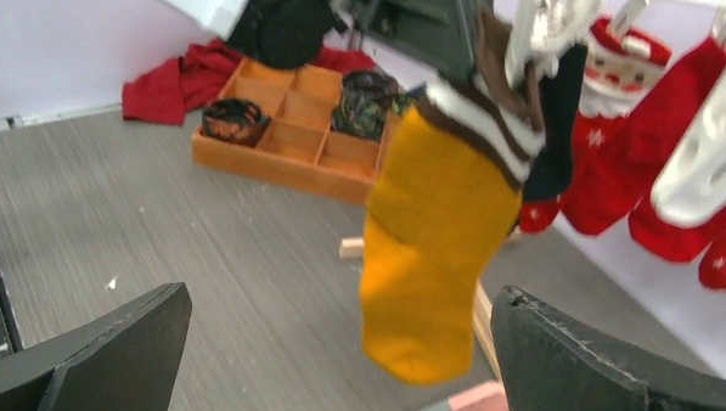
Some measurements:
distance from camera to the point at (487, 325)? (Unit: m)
The depth is 0.613 meters.
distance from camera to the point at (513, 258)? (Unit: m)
The depth is 0.744 meters.
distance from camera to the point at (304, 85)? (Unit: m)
The depth is 0.910 meters.
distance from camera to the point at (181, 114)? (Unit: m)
The depth is 0.809 meters.
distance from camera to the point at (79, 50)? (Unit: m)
The depth is 0.800 meters.
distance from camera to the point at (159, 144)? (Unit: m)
The depth is 0.767 meters.
